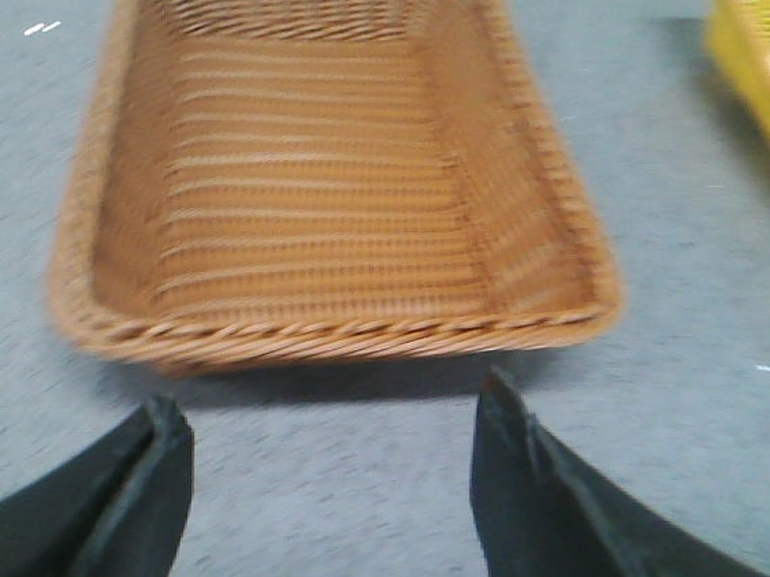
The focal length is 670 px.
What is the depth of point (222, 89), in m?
0.446
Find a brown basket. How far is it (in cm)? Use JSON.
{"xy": [315, 179], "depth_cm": 39.7}
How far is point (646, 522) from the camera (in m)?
0.079
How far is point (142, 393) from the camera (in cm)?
31.0
